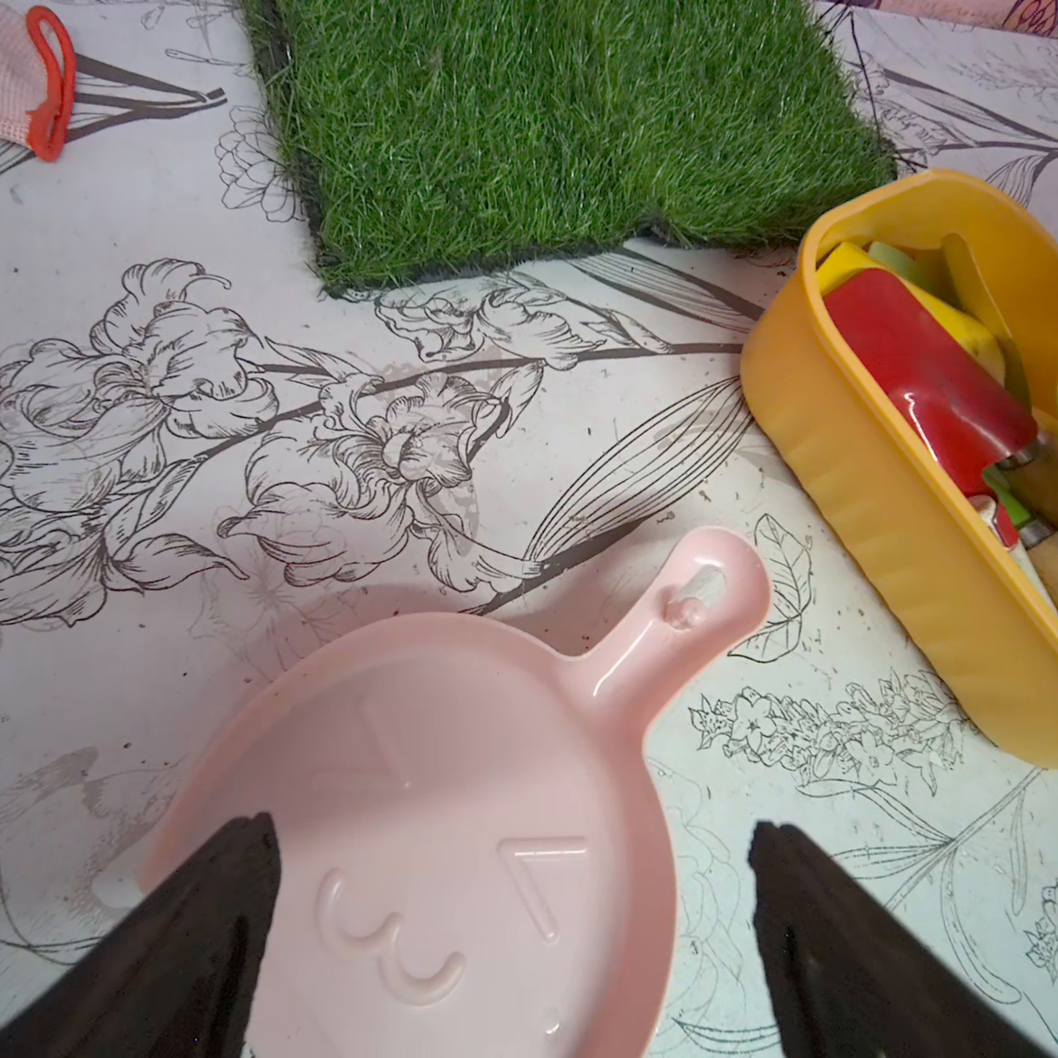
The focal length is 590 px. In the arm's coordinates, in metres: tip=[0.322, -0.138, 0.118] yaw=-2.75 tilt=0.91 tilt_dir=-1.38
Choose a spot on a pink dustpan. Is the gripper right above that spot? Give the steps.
Pink dustpan: pixel (430, 778)
Where the gripper would land: (436, 829)
Offset right in the picture ≈ -0.003 m
Offset up in the picture ≈ 0.014 m
Picture right, in the arm's axes = (cos(yaw), sin(yaw)) = (cos(-2.75), sin(-2.75)) = (-0.924, -0.382)
Picture up, in the arm's axes = (-sin(yaw), cos(yaw)) = (0.382, -0.924)
Move = offset right × picture right + offset up × picture up = -0.003 × (-0.924, -0.382) + 0.014 × (0.382, -0.924) = (0.008, -0.012) m
Target = tip + move = (0.322, -0.138) + (0.008, -0.012) = (0.330, -0.150) m
Distance to move = √(0.008² + (-0.012)²) = 0.014 m
Lined up (within 0.02 m)? 0.014 < 0.02, so yes
